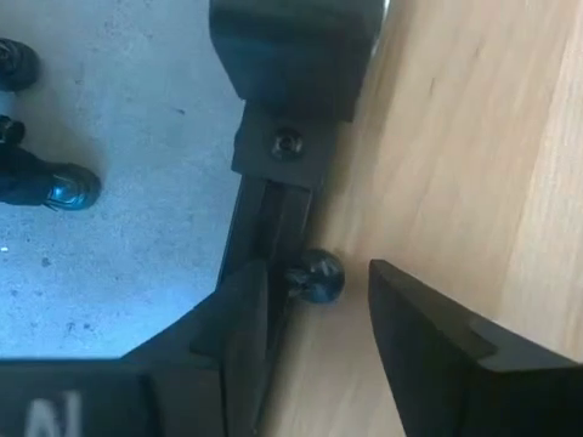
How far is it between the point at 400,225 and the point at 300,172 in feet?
0.102

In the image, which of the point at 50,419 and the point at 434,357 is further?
the point at 434,357

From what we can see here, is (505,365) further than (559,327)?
No

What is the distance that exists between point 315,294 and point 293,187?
0.092 feet

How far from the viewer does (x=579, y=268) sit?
0.107m

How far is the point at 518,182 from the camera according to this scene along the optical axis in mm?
106

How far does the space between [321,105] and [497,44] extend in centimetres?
5.5

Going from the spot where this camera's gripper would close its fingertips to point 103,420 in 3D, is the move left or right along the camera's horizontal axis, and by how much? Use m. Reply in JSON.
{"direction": "left", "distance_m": 0.028}

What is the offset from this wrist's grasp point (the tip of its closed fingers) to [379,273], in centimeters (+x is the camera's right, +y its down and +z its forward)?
(1.1, -0.5, -1.5)

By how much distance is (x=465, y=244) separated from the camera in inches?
4.21

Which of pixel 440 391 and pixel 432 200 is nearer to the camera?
pixel 440 391

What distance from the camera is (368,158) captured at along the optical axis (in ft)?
0.349

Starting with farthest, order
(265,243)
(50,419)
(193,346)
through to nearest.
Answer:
(265,243) > (193,346) > (50,419)

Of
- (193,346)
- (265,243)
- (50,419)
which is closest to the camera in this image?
(50,419)

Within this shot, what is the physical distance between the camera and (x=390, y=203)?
107 mm

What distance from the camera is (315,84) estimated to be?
0.077 meters

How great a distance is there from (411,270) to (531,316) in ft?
0.116

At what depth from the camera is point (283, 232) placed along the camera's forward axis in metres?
0.102

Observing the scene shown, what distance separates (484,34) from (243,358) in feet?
0.331

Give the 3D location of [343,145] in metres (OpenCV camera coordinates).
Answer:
(0.014, -0.020, 0.107)

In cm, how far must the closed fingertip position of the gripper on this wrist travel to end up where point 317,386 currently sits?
2.9

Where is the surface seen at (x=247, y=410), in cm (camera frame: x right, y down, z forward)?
(-0.9, 3.8, 7.8)

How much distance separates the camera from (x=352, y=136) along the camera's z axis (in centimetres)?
10.6

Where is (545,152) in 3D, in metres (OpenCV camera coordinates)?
(0.068, -0.018, 0.106)

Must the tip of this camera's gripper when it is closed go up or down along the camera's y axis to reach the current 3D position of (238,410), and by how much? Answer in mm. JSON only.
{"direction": "down", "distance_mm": 17}

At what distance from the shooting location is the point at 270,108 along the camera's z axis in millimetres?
94
